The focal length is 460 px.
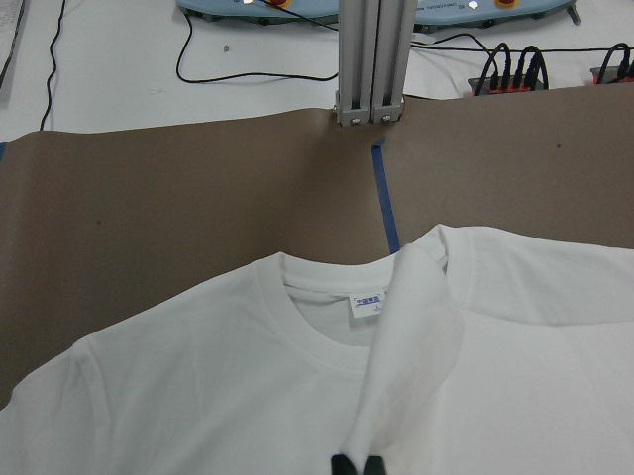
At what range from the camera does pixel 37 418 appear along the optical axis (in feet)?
1.159

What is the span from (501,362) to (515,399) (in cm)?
2.8

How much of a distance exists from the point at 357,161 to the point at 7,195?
0.356 meters

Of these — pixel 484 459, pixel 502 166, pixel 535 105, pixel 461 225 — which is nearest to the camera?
pixel 484 459

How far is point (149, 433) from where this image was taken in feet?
1.131

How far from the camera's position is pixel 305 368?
1.200 feet

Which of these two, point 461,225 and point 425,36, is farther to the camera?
point 425,36

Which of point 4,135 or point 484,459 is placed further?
point 4,135

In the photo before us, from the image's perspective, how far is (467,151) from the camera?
1.534ft

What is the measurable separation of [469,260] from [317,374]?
16.7 centimetres

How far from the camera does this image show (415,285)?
243mm

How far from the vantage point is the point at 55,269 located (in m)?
0.419

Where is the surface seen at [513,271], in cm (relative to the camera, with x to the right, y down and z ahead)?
(17.1, 3.1, 40.1)

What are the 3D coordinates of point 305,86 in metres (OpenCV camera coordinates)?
(-0.019, -0.220, 0.672)

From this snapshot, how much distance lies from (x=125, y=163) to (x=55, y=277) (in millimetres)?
134

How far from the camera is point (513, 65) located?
659 mm

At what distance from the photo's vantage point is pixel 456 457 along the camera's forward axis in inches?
12.95

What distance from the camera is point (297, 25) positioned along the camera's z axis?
2.428ft

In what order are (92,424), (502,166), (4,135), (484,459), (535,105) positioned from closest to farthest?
(484,459) < (92,424) < (502,166) < (535,105) < (4,135)

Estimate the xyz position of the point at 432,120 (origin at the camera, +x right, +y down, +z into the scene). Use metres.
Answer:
(0.122, -0.124, 0.489)

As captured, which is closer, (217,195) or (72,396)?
(72,396)

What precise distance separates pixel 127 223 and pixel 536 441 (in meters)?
0.394

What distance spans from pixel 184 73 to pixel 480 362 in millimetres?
582
